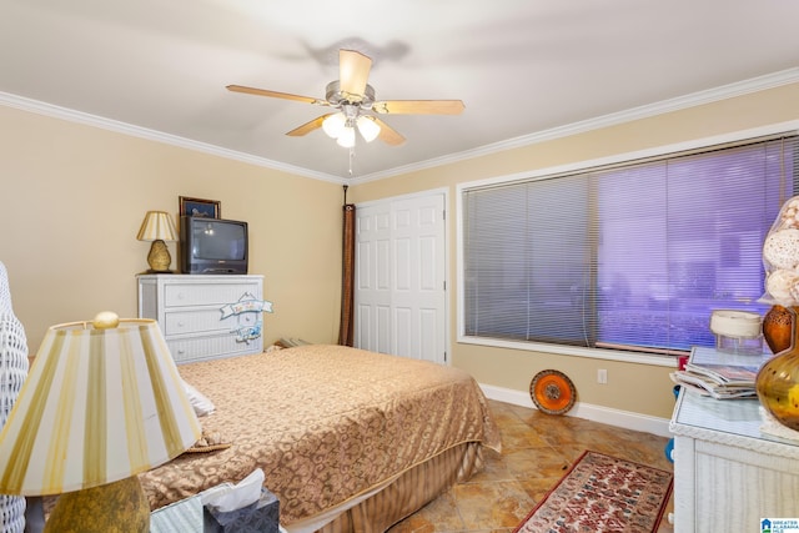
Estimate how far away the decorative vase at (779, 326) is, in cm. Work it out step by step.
Edge pixels: (776, 305), (776, 354)
Actual size ≈ 20.0 cm
Size in the image = 354 − 305 = 49 px
Focal length ≈ 380 px
Distance = focal length × actual size ÷ size in the image = 380 × 20.0 ÷ 49 = 155.1 cm
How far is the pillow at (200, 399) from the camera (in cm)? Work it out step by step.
Edge pixels: (185, 381), (203, 416)
Actual size ≈ 16.3 cm
Size in the image = √((203 − 185)² + (416 − 381)²) = 39 px
Distance = focal length × actual size ÷ size in the image = 380 × 16.3 ÷ 39 = 158.8 cm
